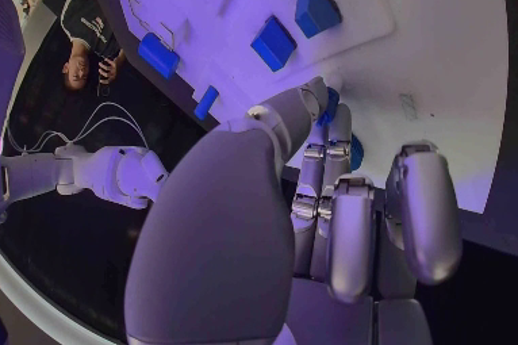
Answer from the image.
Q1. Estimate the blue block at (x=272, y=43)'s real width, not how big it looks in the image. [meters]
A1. Looks like 0.021m.

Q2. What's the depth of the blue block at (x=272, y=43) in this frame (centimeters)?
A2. Close to 9.7cm.

